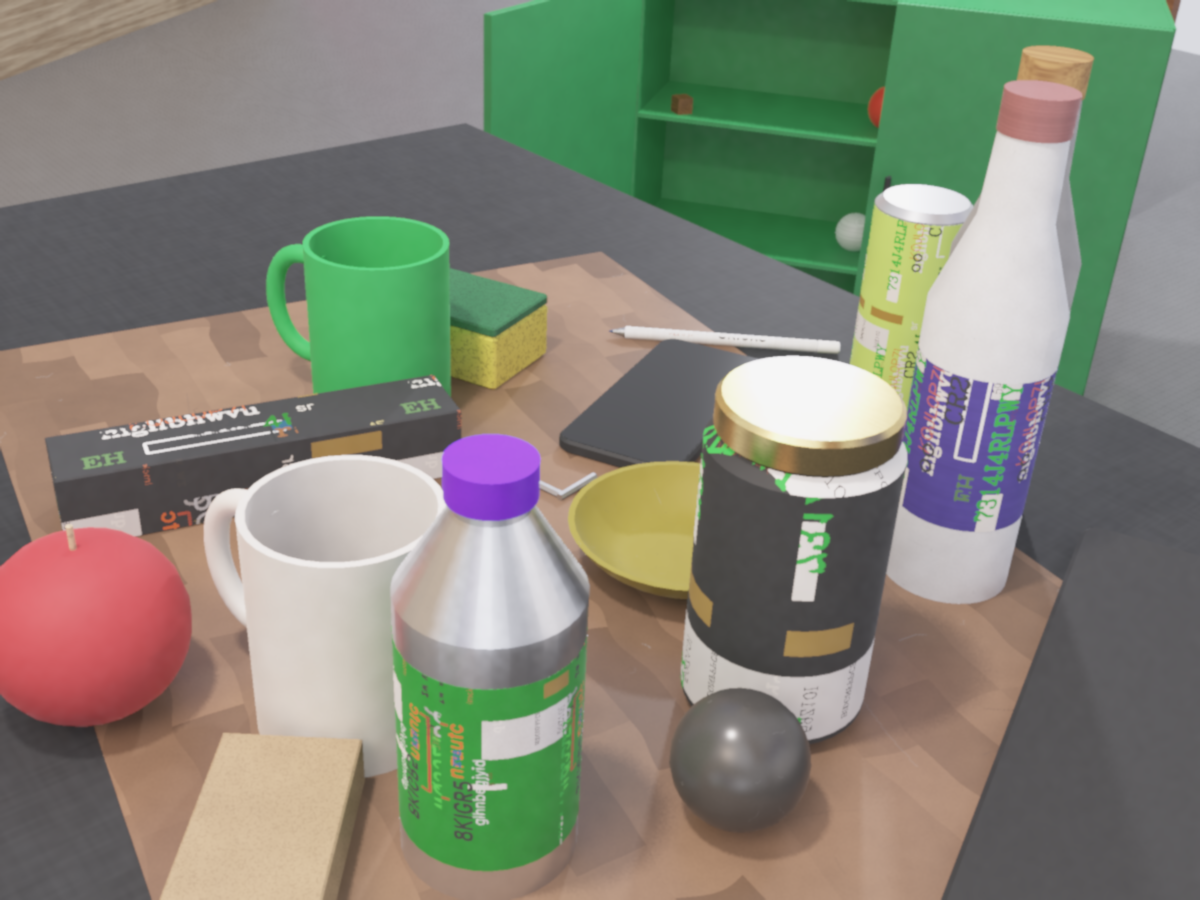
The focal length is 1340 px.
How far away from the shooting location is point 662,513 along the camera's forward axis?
67.0cm

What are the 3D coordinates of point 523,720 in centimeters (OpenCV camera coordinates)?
(-2.4, 8.5, 42.3)

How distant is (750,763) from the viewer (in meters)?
0.47

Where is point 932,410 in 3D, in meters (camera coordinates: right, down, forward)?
(0.146, -0.017, 0.588)

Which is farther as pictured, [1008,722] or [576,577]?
[1008,722]

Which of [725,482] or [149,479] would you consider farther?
[149,479]

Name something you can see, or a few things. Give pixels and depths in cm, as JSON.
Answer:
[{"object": "mug", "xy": [318, 605], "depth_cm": 46.8}, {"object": "jar", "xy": [794, 536], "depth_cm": 47.7}]

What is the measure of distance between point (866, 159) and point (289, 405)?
1.94 m

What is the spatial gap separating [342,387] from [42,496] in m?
0.16

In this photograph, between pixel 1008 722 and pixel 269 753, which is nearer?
pixel 269 753

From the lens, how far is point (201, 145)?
346.5 cm

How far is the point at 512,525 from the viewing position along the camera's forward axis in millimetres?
409

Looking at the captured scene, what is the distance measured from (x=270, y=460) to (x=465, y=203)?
45.8 centimetres

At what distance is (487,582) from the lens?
40.6cm

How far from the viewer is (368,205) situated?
1047 millimetres

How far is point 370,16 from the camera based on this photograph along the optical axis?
480.8 centimetres

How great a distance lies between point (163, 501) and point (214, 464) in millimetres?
30

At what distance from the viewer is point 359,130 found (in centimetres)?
363.6
